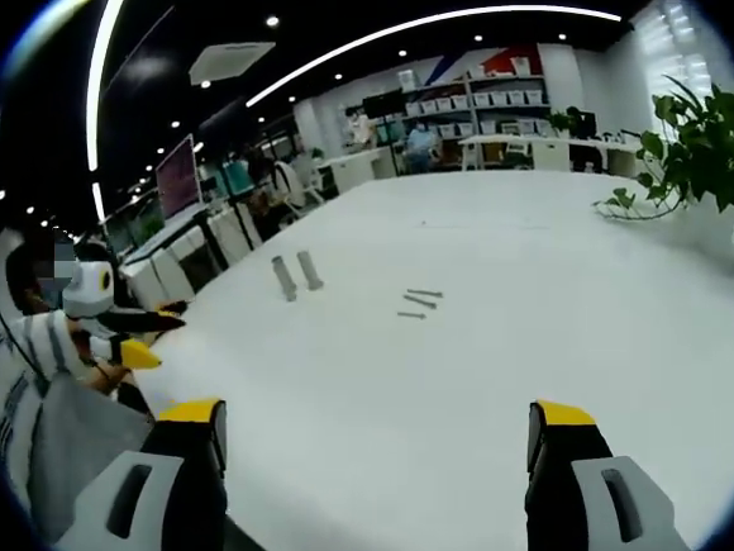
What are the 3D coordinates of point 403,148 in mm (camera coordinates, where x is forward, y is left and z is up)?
(4164, -602, 2145)

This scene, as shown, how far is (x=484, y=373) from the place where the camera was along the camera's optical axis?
0.217 m

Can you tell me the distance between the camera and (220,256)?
3.062 feet

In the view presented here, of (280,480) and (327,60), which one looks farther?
(327,60)

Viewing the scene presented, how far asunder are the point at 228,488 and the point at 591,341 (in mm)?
378

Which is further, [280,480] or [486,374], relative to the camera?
[486,374]

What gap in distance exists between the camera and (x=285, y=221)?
8.045 ft

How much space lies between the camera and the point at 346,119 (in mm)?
5206

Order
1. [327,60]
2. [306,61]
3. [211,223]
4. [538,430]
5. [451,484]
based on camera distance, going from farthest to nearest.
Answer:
[327,60] → [306,61] → [211,223] → [451,484] → [538,430]

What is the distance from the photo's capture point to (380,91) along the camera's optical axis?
15.105 ft

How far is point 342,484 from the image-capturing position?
0.519 feet

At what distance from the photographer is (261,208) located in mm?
2278

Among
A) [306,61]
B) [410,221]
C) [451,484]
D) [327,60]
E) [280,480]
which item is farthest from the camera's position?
[327,60]

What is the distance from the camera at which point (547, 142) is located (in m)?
1.976

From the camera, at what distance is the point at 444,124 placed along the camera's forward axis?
4323 mm

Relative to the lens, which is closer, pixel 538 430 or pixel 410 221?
pixel 538 430

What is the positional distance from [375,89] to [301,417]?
19.536 ft

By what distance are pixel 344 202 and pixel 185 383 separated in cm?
80.5

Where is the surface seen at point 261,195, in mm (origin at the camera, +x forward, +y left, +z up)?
(2288, 980, 748)

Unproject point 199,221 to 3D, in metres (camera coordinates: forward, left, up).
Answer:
(0.692, 0.510, 0.171)

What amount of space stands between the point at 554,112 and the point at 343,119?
4327 mm

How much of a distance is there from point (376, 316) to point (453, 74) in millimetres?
5565

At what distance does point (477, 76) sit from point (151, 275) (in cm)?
538.3
